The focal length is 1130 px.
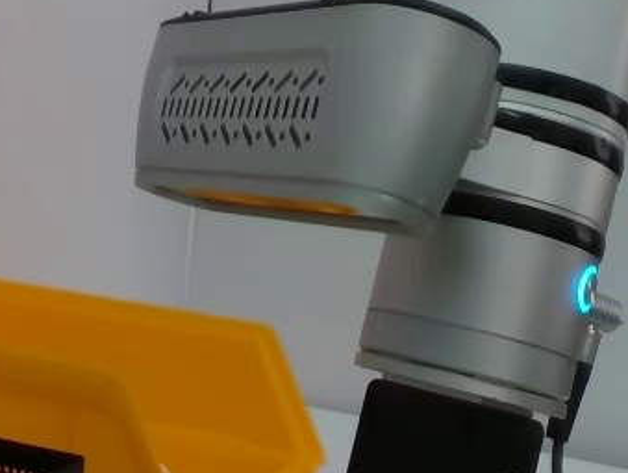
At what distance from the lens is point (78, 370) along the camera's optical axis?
1.457ft

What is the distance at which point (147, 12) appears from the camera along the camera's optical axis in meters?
0.835

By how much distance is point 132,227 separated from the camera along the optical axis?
2.808 feet

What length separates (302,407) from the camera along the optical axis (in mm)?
559

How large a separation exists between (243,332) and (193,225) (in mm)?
388

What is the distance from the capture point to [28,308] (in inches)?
23.88

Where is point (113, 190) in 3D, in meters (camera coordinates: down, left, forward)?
(-0.034, 0.147, 0.826)

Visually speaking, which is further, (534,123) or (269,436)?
(269,436)

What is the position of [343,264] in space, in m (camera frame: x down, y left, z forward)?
(0.022, -0.024, 0.895)

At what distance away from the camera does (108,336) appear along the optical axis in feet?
1.929

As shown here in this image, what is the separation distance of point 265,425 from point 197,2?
450 millimetres

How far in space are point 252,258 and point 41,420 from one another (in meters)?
0.471

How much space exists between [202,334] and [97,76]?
287 millimetres

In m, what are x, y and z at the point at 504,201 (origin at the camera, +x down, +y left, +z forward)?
(-0.009, -0.049, 0.291)

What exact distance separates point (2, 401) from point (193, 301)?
480mm

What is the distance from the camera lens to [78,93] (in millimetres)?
767

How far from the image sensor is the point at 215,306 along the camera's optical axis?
937mm

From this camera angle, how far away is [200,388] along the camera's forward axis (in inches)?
22.38

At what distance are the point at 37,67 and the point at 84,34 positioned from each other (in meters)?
0.054
